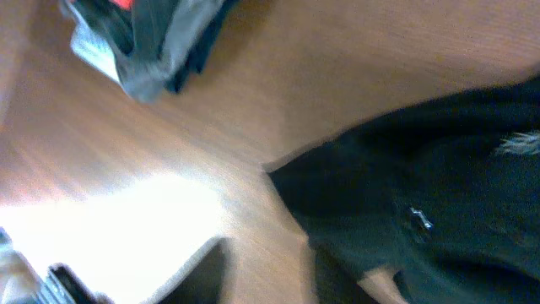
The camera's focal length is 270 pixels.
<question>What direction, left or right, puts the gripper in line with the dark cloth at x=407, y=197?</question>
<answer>Right.</answer>
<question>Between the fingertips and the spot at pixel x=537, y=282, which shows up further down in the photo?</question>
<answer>The spot at pixel x=537, y=282.</answer>
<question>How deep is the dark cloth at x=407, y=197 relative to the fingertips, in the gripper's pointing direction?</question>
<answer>About 12.6 cm.</answer>
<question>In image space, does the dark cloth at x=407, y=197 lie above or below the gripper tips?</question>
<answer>Above.</answer>
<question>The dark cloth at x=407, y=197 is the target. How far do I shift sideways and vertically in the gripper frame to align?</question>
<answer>12.0 cm right / 6.2 cm down.</answer>
